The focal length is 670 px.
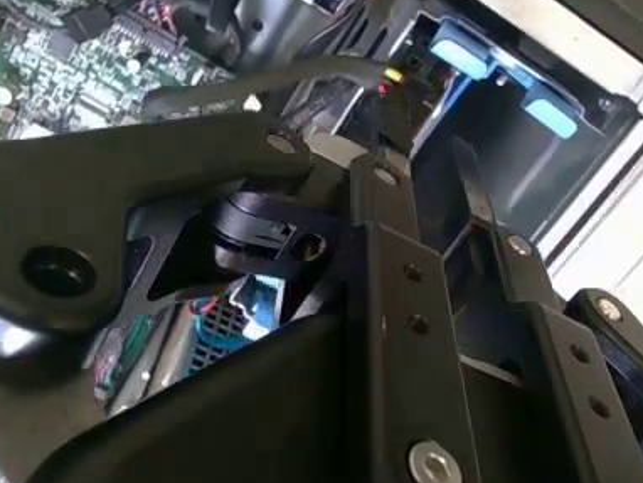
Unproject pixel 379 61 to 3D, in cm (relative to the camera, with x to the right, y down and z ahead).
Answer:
(1.6, -5.0, 18.2)

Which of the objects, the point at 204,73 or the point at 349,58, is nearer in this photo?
the point at 349,58

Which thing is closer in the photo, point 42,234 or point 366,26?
point 42,234

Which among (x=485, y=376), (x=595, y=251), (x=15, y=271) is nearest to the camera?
(x=15, y=271)

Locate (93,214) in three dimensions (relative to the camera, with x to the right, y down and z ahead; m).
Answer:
(-0.026, -0.003, 0.078)

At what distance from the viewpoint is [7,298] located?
0.065m

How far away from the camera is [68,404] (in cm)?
7.0

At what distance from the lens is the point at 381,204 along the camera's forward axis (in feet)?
0.361

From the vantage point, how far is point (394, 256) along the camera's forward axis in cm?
9.3

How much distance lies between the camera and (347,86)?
0.662 feet

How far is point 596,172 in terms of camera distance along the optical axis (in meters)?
0.184

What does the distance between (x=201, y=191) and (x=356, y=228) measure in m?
0.023

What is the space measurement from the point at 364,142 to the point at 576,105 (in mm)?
86

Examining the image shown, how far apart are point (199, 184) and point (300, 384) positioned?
3.2 centimetres

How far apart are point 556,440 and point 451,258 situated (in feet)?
0.165

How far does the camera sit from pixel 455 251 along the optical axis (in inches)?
4.86

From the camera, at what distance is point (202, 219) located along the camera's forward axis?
10.5 cm

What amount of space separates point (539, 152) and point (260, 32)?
6.26 inches

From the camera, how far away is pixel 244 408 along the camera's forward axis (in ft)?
0.236

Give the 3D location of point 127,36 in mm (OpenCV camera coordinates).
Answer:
(-90, -96, 312)

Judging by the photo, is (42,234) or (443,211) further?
(443,211)

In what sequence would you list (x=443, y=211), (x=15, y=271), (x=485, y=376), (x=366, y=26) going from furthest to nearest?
1. (x=366, y=26)
2. (x=443, y=211)
3. (x=485, y=376)
4. (x=15, y=271)
